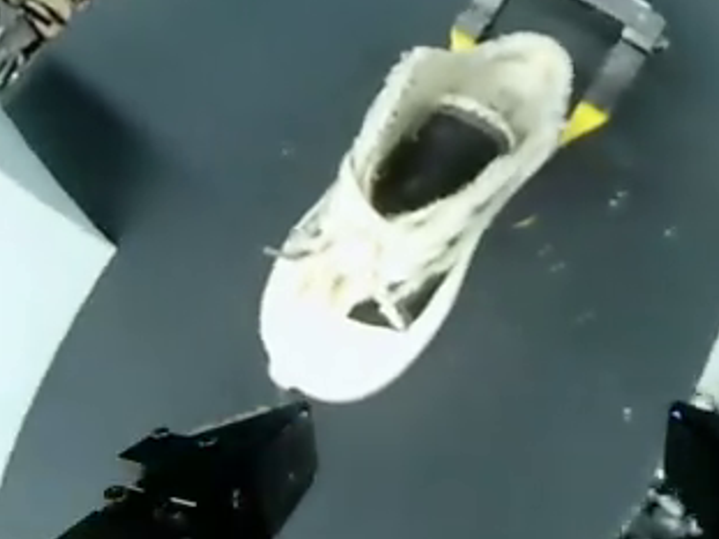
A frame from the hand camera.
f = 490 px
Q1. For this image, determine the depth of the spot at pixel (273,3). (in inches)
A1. 15.1 in

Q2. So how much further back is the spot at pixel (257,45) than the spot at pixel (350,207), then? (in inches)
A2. 5.7 in

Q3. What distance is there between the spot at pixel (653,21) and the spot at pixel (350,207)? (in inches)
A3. 8.4 in

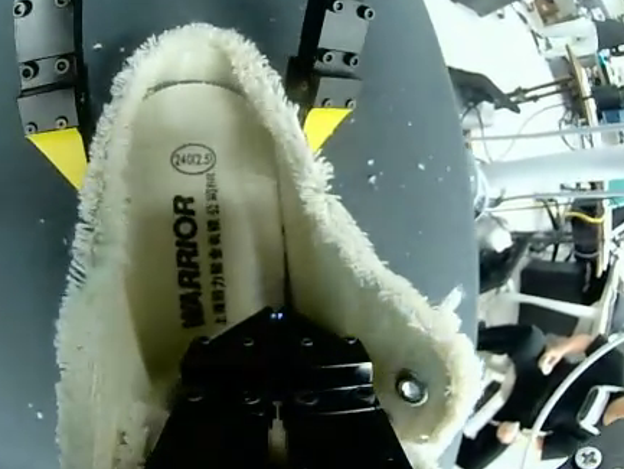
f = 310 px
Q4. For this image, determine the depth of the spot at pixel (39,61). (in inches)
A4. 1.9 in

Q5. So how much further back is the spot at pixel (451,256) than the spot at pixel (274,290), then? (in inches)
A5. 3.9 in

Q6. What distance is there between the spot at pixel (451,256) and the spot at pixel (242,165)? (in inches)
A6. 7.0 in

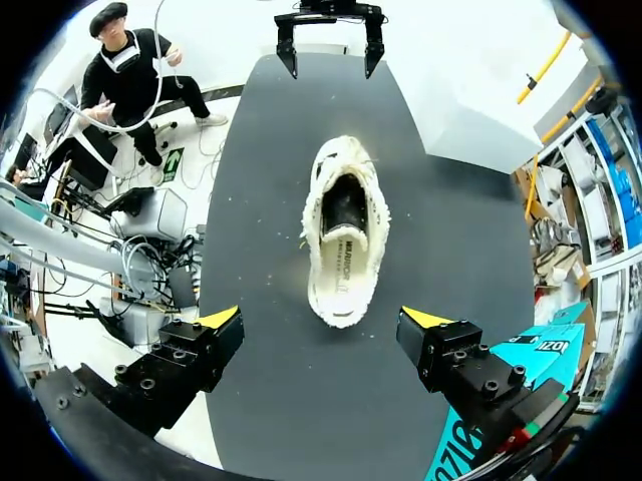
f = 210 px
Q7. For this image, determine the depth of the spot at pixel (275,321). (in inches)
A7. 10.4 in

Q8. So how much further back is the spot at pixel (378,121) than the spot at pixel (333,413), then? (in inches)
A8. 5.5 in

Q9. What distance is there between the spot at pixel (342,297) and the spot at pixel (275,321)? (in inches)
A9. 3.8 in

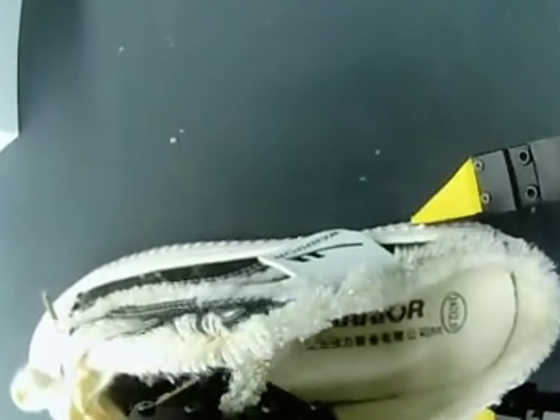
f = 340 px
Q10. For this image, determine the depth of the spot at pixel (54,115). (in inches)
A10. 7.6 in

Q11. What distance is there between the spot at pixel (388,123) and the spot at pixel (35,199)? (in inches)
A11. 9.1 in

